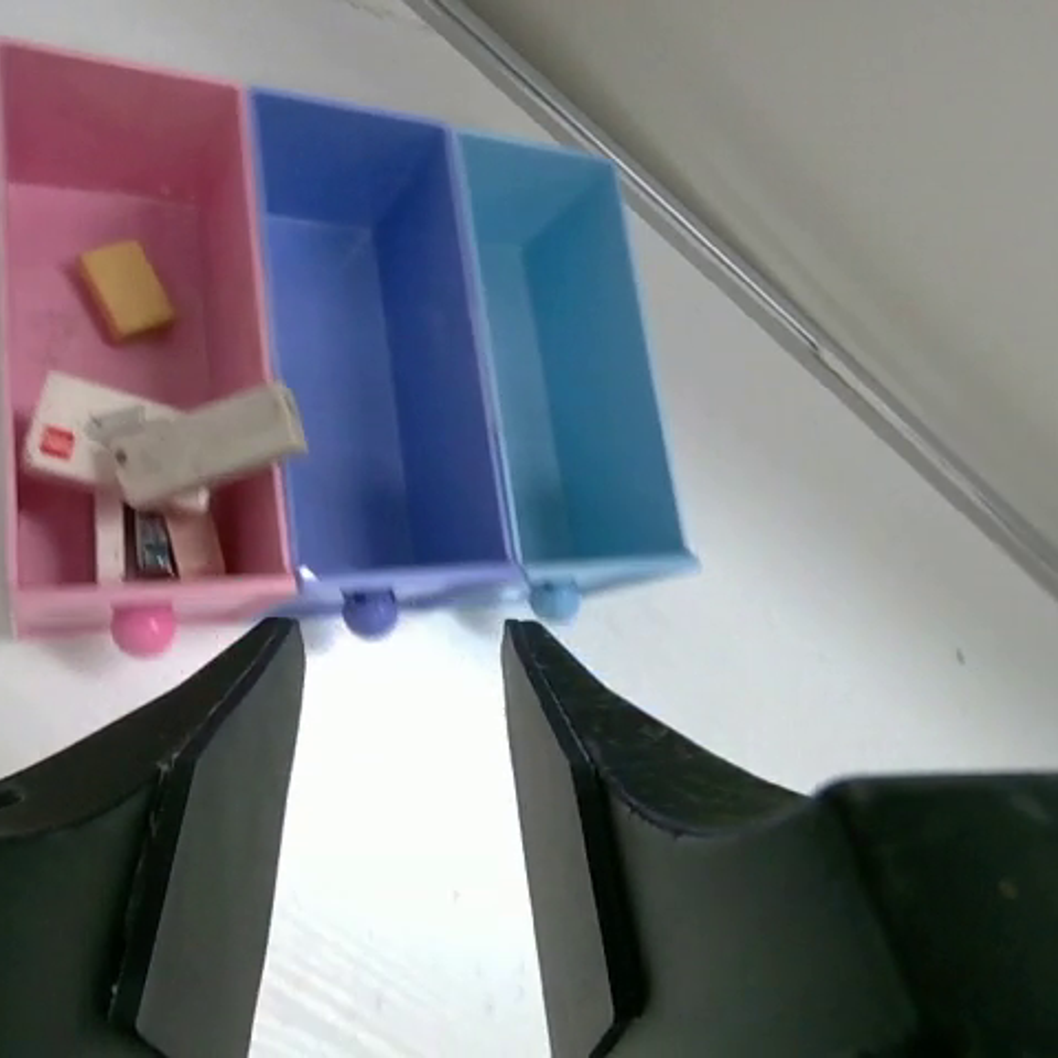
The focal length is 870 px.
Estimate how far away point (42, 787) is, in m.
0.08
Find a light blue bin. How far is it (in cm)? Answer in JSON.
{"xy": [574, 353], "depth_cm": 36.6}
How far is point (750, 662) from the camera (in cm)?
41.0
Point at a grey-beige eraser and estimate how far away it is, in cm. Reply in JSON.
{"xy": [212, 441], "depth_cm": 24.4}
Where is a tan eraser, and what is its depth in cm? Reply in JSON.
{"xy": [126, 287], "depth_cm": 30.1}
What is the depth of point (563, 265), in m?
0.37
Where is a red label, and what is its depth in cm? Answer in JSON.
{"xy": [60, 433], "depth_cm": 25.2}
